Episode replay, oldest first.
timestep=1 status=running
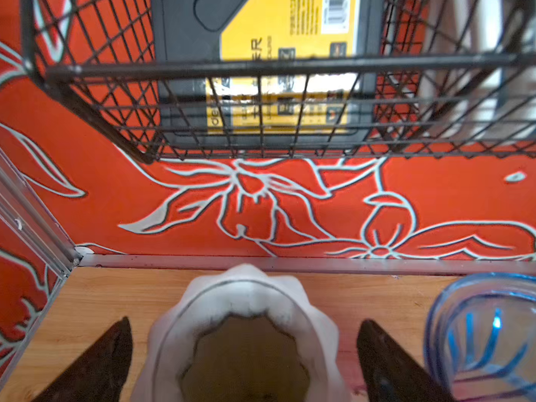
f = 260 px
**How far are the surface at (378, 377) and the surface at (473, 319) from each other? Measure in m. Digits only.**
0.079

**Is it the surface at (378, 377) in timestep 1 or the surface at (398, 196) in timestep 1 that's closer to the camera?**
surface at (378, 377) in timestep 1

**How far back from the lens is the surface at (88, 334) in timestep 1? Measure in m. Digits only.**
0.315

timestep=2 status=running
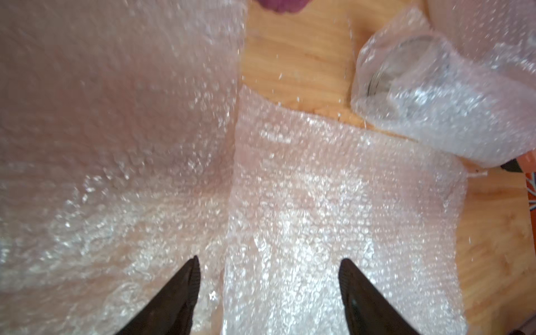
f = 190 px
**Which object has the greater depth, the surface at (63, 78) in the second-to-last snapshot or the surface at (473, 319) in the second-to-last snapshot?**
surface at (473, 319) in the second-to-last snapshot

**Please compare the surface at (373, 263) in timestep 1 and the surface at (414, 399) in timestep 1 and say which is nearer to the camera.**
surface at (414, 399) in timestep 1

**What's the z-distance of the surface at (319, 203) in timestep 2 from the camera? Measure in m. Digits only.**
0.226

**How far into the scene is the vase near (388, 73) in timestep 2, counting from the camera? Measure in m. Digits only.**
0.221

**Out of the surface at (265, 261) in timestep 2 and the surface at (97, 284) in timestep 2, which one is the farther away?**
surface at (265, 261) in timestep 2

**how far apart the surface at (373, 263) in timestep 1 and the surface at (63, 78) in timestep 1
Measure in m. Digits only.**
0.422

